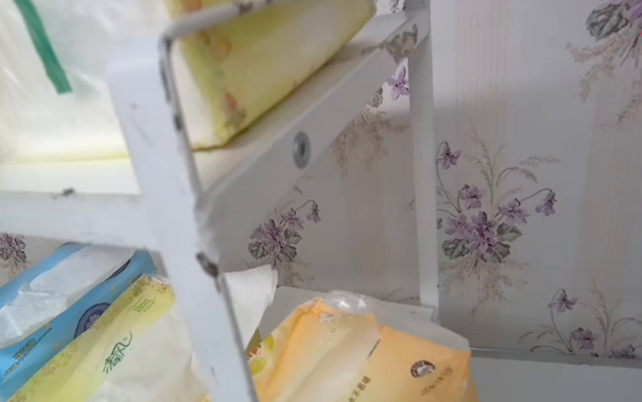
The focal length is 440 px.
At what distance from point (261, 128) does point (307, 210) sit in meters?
0.408

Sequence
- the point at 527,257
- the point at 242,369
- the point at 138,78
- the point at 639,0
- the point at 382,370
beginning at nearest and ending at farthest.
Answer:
the point at 138,78, the point at 242,369, the point at 382,370, the point at 639,0, the point at 527,257

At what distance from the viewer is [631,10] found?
15.48 inches

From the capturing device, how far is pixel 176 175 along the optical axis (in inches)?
2.64

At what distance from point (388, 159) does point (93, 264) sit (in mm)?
303

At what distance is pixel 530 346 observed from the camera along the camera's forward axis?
52.8cm

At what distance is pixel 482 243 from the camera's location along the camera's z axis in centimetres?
49.3

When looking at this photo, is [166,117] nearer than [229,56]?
Yes

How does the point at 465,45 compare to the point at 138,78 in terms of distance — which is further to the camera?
the point at 465,45

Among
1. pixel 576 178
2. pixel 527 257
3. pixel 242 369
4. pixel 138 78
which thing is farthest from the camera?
pixel 527 257

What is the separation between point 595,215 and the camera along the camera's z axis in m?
0.469

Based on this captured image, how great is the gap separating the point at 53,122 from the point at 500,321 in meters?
0.516

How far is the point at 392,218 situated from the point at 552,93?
17.2cm

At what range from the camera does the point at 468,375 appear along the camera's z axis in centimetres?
21.5

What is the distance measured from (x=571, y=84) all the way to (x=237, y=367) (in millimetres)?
421

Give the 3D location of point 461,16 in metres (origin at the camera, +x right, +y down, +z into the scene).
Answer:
(0.111, -0.143, 0.410)

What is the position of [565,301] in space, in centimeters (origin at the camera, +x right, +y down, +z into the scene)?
(24.3, 9.9, 50.6)

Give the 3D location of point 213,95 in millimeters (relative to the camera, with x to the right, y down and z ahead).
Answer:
(-22, -19, 85)

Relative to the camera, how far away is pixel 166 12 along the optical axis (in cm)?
7.8

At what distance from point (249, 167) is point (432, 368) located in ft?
0.548

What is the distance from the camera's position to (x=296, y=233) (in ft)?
1.712

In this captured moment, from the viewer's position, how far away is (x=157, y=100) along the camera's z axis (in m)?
0.063

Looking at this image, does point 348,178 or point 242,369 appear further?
point 348,178
